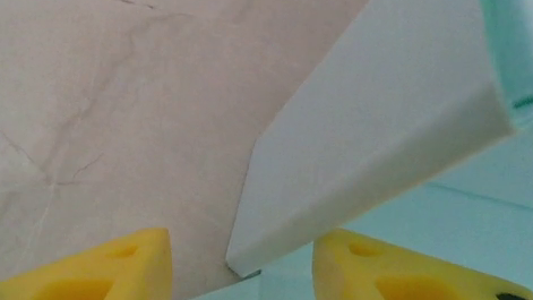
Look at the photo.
The paper box at 392,117, left of the hand or right of it?
right

